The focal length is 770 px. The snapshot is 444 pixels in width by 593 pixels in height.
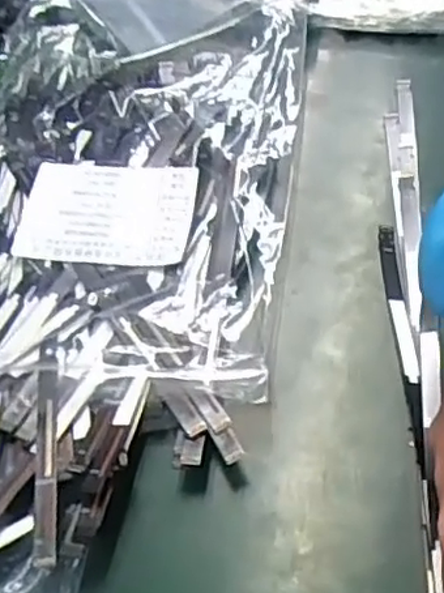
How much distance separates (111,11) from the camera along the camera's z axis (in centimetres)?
40.6

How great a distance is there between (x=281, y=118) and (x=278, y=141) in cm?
1.6

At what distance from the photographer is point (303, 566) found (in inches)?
9.88

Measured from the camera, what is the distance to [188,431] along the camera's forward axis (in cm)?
26.3

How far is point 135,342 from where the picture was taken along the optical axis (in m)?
0.29

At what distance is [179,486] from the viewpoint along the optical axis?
268 mm

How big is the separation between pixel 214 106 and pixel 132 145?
0.04 metres

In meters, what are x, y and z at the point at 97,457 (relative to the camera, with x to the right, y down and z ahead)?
(-0.040, 0.053, 0.259)

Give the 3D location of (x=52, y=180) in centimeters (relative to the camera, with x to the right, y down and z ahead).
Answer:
(-7.2, -5.0, 34.2)

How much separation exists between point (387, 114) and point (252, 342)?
5.40 inches

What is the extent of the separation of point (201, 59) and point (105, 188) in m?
0.10

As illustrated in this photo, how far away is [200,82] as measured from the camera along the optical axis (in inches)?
14.28

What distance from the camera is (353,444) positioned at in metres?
0.27

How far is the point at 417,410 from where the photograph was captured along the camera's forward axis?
0.867ft

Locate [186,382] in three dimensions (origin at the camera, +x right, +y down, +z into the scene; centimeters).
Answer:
(-1.2, 3.0, 27.2)

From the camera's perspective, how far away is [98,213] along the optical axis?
331mm

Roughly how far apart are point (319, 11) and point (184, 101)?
3.53 inches

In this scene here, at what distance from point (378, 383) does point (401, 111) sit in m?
0.14
